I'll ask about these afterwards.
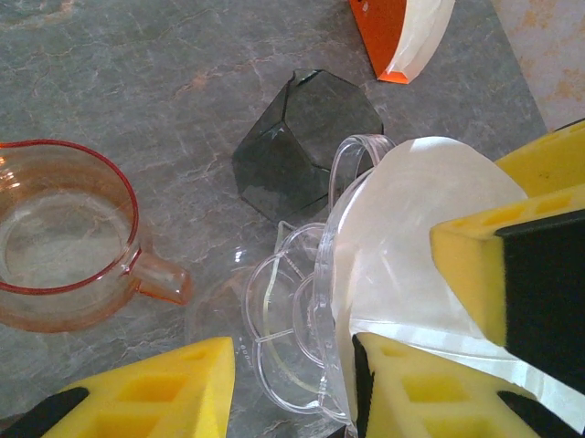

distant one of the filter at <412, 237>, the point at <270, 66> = point at <270, 66>
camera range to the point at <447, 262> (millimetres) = 115
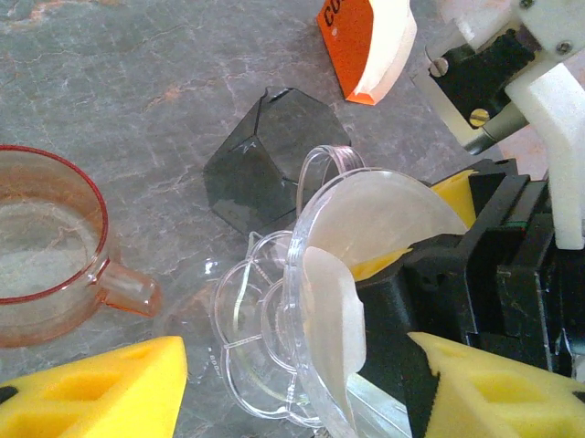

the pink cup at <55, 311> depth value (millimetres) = 205
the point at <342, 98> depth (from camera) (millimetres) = 443
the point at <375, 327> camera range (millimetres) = 124
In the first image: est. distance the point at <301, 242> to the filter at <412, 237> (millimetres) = 59
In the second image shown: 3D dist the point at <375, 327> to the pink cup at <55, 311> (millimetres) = 183
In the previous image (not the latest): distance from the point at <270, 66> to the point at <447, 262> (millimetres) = 305
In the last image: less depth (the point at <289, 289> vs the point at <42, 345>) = point at <289, 289>
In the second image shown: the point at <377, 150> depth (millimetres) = 446
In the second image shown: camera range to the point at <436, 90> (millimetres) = 114
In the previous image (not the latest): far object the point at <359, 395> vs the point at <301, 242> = point at <301, 242>
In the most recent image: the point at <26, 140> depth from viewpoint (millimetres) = 249
